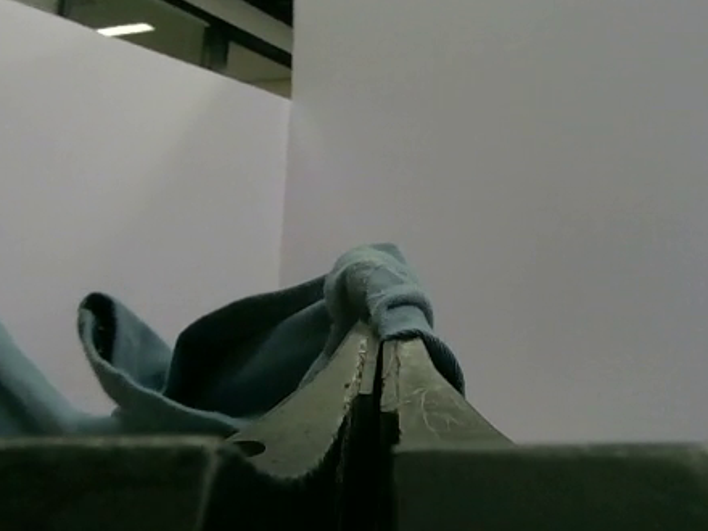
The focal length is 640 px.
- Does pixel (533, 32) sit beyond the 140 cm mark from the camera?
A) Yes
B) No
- B
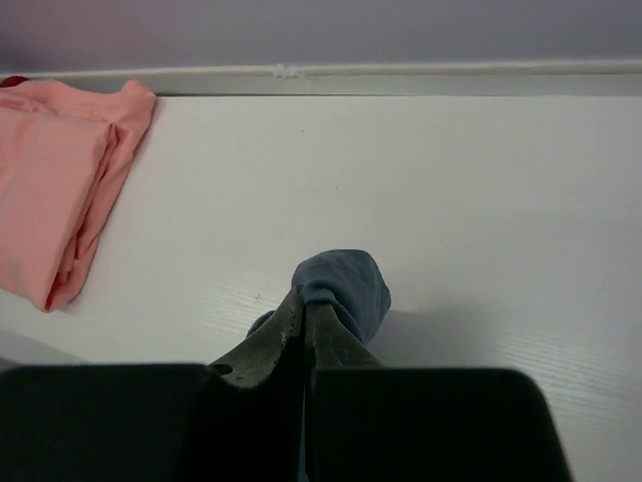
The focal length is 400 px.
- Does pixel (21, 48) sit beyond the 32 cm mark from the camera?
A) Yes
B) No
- A
